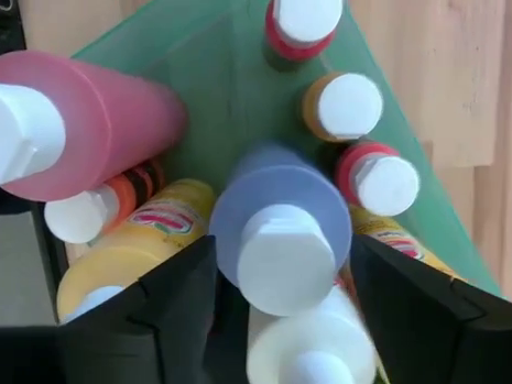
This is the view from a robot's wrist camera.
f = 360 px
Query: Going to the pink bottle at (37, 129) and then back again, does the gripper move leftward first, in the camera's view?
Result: yes
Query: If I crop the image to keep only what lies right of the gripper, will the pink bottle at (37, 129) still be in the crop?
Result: no
